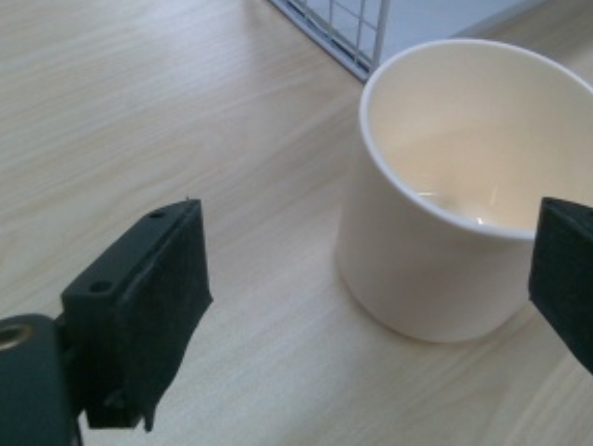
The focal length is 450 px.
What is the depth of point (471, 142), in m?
0.187
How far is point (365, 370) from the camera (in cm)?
18.1
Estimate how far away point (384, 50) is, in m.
0.273
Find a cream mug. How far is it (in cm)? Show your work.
Position in the image: (494, 133)
Endpoints: (343, 276), (581, 79)
Apparent size = sqrt((581 - 343)^2 + (276 - 79)^2) = 309 px
Physical size ≈ 11.4 cm
Depth = focal length * physical size / apparent size = 450 * 11.4 / 309 = 16.6 cm
